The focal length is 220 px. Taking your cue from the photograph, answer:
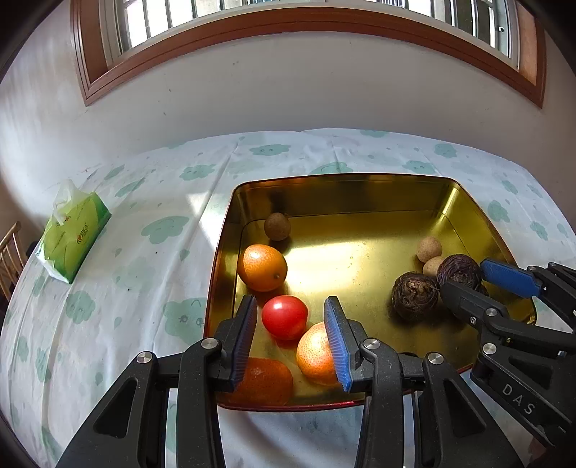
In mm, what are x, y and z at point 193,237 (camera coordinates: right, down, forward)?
(-105, -7, 226)

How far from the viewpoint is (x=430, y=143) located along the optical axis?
1.153ft

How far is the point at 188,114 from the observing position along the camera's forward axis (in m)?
0.485

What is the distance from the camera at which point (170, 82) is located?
41.0cm

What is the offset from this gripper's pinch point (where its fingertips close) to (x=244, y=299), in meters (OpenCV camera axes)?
(-0.023, -0.006, -0.020)

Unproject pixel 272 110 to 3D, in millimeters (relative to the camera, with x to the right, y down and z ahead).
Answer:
(-42, -330, 477)

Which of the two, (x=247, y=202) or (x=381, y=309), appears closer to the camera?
(x=381, y=309)

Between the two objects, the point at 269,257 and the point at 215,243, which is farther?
the point at 215,243

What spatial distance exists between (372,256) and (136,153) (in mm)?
768

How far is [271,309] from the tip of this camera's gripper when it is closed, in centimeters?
1.6

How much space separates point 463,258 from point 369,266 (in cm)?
8.5

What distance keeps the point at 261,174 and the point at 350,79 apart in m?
0.354

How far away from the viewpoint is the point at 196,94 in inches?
17.46

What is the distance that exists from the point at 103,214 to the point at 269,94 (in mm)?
441

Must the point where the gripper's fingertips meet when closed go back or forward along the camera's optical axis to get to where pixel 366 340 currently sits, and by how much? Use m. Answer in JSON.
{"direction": "back", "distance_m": 0.052}

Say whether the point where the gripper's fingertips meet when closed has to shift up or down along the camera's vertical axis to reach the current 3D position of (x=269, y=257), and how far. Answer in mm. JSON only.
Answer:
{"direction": "up", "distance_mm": 25}

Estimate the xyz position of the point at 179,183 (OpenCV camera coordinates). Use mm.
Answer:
(-173, -94, 306)

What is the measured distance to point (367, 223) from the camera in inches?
8.64

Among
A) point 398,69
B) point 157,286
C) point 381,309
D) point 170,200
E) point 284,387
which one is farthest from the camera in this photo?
point 398,69

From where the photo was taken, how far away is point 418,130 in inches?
18.20

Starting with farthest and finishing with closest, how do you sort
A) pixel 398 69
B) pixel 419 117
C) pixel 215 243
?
1. pixel 419 117
2. pixel 398 69
3. pixel 215 243

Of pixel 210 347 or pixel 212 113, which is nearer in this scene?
pixel 210 347

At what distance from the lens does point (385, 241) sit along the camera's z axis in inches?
8.00

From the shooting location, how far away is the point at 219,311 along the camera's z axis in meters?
0.132

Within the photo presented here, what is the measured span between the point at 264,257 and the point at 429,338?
14.5 cm

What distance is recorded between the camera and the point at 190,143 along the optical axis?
1.331ft

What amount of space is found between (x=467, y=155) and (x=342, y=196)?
0.377 meters
